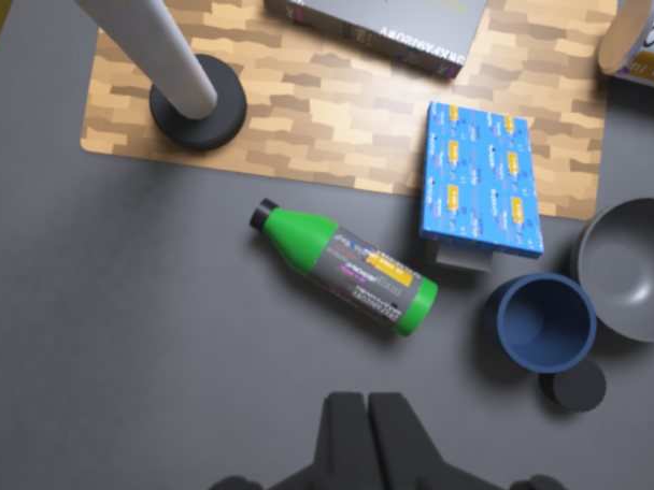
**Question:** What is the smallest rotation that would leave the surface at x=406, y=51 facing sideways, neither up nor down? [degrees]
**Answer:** about 1°

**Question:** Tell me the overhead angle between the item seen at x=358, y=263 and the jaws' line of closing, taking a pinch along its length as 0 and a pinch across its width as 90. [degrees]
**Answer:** about 31°

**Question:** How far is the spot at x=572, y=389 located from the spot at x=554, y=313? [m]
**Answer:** about 0.070 metres

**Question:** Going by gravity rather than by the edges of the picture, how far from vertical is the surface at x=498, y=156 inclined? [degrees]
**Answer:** about 61°

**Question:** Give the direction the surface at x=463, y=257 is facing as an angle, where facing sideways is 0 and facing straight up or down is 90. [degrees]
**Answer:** about 90°

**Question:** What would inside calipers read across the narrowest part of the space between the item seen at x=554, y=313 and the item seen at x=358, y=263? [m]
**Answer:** about 0.050 metres

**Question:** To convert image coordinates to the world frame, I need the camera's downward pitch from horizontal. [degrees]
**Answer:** about 86°

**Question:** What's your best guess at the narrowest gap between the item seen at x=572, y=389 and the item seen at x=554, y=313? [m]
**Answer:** about 0.013 metres

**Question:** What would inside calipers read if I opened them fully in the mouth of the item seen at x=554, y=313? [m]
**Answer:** about 0.074 metres

